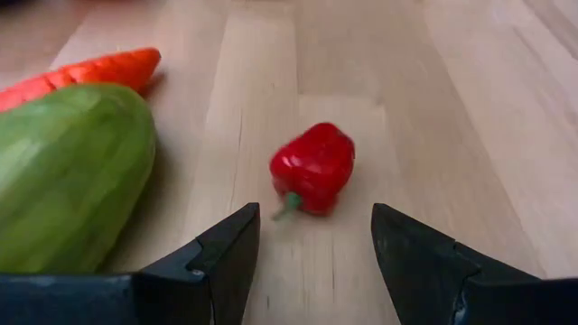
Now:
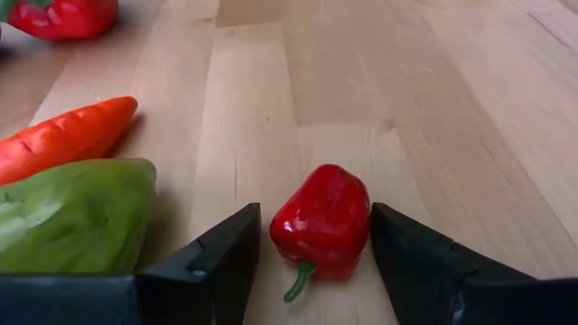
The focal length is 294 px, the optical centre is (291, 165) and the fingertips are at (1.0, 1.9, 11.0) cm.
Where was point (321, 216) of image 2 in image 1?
[313, 158]
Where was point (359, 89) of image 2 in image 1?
[357, 71]
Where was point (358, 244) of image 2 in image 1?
[339, 185]
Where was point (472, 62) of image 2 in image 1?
[459, 63]
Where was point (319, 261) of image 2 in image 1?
[306, 193]
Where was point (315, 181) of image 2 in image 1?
[313, 131]
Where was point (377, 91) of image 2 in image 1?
[373, 75]
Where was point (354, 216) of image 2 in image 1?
[340, 163]
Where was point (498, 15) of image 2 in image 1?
[487, 26]
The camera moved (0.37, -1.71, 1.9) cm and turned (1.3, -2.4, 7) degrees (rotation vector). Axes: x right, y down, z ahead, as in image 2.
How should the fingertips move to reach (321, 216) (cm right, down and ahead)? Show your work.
In image 1: (313, 158)
Lens distortion: small
With the camera's turn undone = (313, 158) rotated by (-1.3, 2.4, -7) degrees = (325, 161)
Shift in y = 161 - 216 = -55 px
Pixels from centre = 161 - 165 = -4 px
Depth = (focal length * move down - pixels from centre * move ahead) / shift = (294 * (-1.71) - (-4) * 1.9) / (-55) = (-502.74 - (-7.6)) / (-55) = -495.14 / (-55) = 9.0 cm
Right of the camera = (x - centre x) * depth / focal length = (321 - 291) * 9.0 / 294 = 0.9 cm
Down from the camera = (y - centre y) * depth / focal length = (216 - 165) * 9.0 / 294 = 1.6 cm
From the fingertips = (right, down, depth) - fingertips = (0.9, 1.6, 9.0) - (1.0, 1.9, 11.0) = (-0.1, -0.3, -2.0) cm
Between the fingers? yes
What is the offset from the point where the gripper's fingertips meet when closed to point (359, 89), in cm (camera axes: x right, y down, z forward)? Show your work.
In image 1: (357, 71)
Lens distortion: small
With the camera's turn undone = (357, 71) rotated by (-1.3, 2.4, -7) degrees = (358, 69)
Shift in y = 69 - 89 = -20 px
Pixels from centre = 69 - 165 = -96 px
Depth = (focal length * move down - pixels from centre * move ahead) / shift = (294 * (-1.71) - (-96) * 1.9) / (-20) = (-502.74 - (-182.4)) / (-20) = -320.34 / (-20) = 16.0 cm
Right of the camera = (x - centre x) * depth / focal length = (359 - 291) * 16.0 / 294 = 3.7 cm
Down from the camera = (y - centre y) * depth / focal length = (89 - 165) * 16.0 / 294 = -4.1 cm
From the fingertips = (right, down, depth) - fingertips = (3.7, -4.1, 16.0) - (1.0, 1.9, 11.0) = (2.7, -6.0, 5.0) cm
Between the fingers? no
